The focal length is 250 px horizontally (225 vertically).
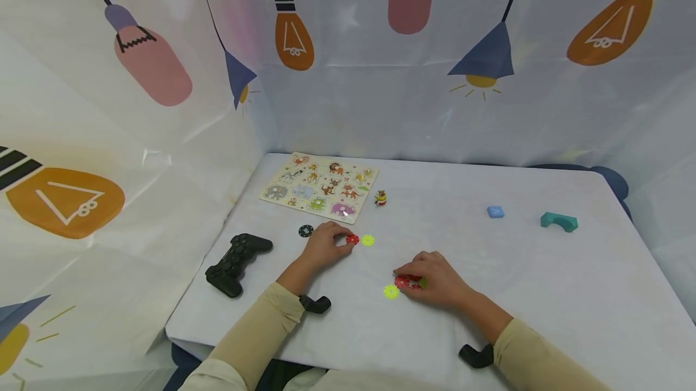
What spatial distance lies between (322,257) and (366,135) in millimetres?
415

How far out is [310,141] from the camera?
783mm

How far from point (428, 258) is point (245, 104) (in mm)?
602

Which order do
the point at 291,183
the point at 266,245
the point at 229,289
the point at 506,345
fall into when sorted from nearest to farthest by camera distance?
the point at 506,345
the point at 229,289
the point at 266,245
the point at 291,183

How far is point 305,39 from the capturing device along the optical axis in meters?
0.534

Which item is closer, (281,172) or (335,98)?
(335,98)

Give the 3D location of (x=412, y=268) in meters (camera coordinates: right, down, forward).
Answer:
(0.131, 0.163, 0.507)

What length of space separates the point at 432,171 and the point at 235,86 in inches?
22.53

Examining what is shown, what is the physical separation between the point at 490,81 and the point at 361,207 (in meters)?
0.437

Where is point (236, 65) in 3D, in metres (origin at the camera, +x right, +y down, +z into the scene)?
(-0.250, -0.327, 0.557)

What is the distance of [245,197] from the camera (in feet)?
2.395

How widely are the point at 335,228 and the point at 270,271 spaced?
191 millimetres

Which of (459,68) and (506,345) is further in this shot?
(459,68)

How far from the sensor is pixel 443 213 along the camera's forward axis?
63.5 cm

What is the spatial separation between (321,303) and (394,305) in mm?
149

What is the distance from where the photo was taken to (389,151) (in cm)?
76.6

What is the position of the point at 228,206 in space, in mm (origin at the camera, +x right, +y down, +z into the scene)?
(-324, 28, 675)

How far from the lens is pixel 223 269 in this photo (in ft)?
1.783

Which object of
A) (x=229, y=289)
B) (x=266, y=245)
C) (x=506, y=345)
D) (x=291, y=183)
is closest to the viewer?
(x=506, y=345)

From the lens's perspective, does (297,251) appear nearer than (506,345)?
No

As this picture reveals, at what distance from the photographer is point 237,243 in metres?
0.581

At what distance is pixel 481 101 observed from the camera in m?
0.592

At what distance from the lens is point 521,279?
51.8cm
